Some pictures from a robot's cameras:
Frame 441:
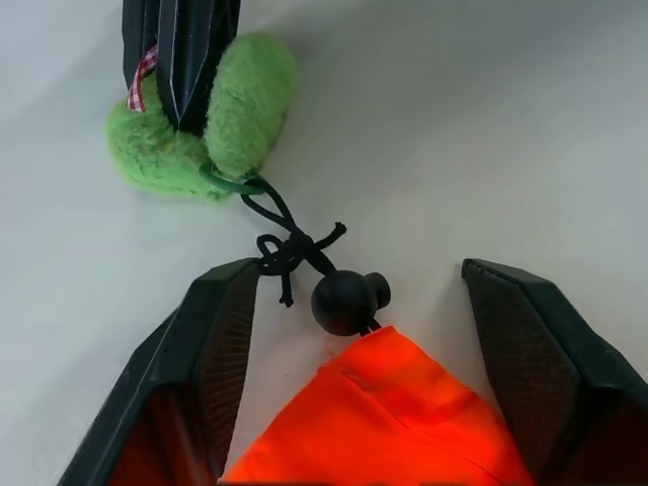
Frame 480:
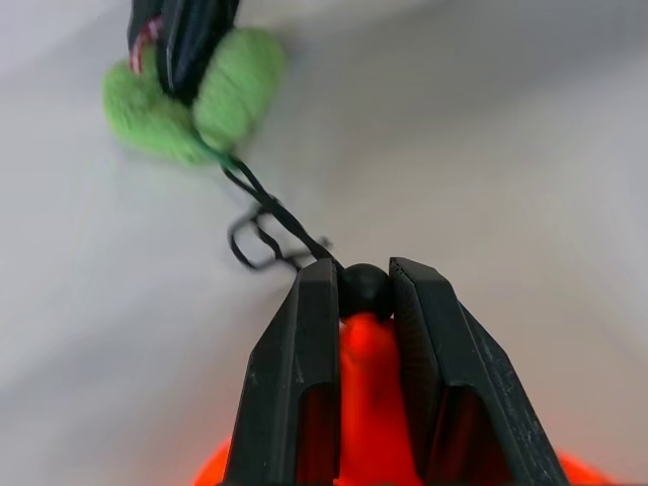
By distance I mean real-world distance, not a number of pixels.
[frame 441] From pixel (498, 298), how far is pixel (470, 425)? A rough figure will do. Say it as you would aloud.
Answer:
One inch
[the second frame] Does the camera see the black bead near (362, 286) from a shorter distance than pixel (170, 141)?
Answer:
Yep
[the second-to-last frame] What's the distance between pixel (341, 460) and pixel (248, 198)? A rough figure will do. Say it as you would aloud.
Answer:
Three inches
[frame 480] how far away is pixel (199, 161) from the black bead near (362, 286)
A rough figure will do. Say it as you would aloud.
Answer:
Four inches
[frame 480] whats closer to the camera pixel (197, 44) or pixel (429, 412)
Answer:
Pixel (429, 412)
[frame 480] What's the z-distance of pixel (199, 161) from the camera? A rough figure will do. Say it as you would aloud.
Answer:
Six inches
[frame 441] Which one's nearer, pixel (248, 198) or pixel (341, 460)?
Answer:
Pixel (341, 460)
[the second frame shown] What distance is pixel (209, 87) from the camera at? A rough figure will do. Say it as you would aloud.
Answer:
Six inches
